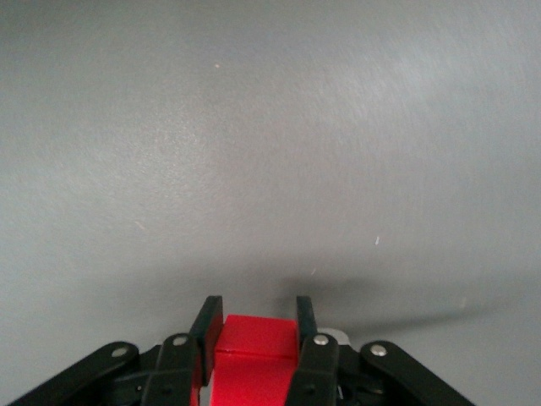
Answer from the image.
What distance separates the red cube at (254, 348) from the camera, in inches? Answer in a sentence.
The camera is 5.1 inches from the red cube at (254, 348).
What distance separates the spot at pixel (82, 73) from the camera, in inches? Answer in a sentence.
The camera is 8.0 inches from the spot at pixel (82, 73).
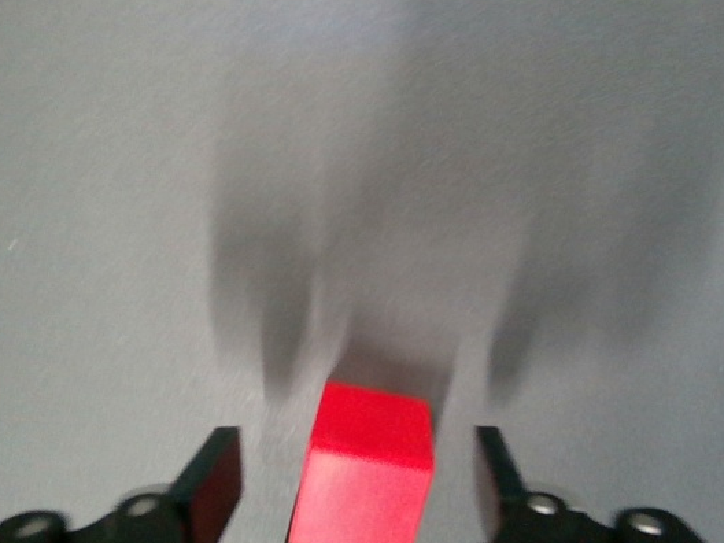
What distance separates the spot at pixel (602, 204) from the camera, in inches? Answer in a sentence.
The camera is 6.2 inches from the spot at pixel (602, 204).
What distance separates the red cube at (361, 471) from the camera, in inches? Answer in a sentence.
The camera is 5.2 inches from the red cube at (361, 471).
